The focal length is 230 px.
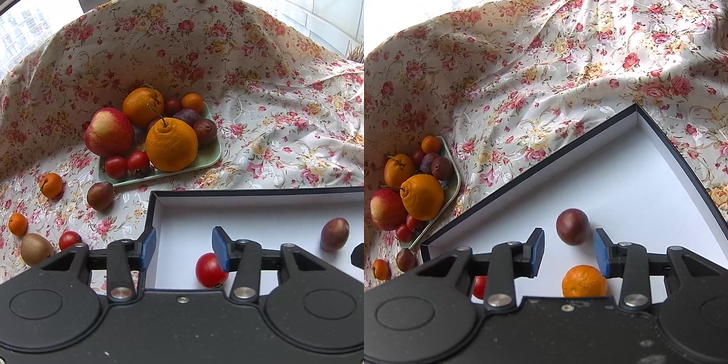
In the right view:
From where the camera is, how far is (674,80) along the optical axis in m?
0.197

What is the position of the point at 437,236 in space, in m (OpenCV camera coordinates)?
(-0.144, 0.071, 0.277)

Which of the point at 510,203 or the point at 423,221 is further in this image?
the point at 423,221

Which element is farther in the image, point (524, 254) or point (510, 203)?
point (510, 203)

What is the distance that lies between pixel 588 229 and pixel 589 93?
16.6cm

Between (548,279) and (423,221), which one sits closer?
(548,279)

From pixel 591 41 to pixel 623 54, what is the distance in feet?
0.217

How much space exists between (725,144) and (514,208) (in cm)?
25.7

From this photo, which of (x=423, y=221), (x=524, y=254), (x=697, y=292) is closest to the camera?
(x=697, y=292)

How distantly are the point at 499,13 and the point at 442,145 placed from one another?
0.277m

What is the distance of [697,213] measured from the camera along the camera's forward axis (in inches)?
7.66

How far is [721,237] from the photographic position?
16.3 centimetres

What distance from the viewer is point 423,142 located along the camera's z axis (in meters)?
0.362

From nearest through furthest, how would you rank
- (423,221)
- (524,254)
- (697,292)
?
(697,292)
(524,254)
(423,221)

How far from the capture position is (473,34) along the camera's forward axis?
35.1 centimetres

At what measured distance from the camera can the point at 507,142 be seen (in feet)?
1.023

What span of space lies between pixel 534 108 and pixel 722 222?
0.267 m

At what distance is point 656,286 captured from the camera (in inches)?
7.25

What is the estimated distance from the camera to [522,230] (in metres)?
0.267

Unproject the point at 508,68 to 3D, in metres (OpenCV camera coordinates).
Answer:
(-0.070, -0.200, 0.376)

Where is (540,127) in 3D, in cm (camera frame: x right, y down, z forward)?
(-0.9, -7.2, 30.3)

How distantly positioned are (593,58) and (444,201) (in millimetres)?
310

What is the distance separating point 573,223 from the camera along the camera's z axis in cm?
19.0
